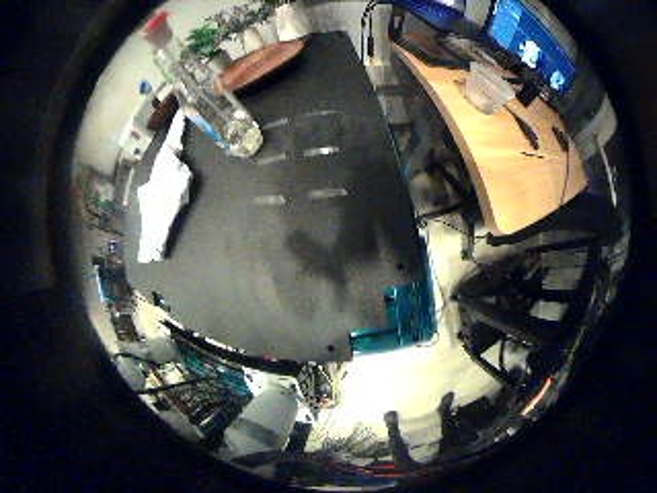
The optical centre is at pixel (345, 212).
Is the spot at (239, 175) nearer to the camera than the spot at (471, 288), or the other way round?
spot at (239, 175)

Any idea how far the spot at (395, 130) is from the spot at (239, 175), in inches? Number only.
44.8

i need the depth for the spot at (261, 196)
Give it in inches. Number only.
7.5

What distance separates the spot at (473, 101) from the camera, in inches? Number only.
9.0

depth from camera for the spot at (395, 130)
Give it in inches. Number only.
41.9

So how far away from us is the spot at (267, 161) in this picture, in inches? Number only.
8.1

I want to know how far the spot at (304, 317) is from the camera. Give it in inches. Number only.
6.0

